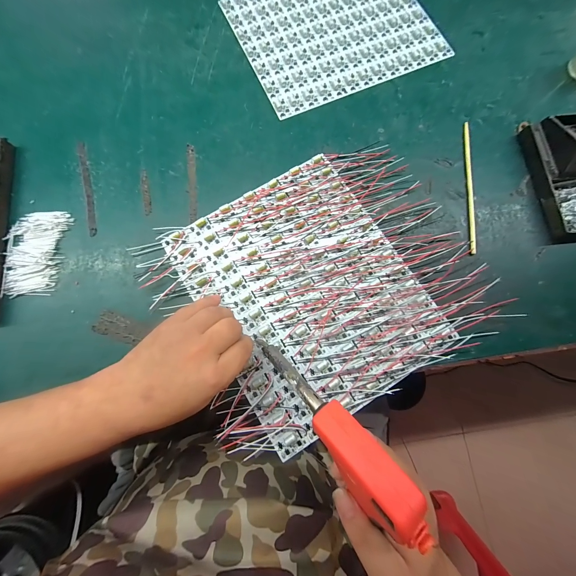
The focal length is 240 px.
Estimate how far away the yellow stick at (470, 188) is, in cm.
31.8
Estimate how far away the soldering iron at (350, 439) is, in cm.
20.1
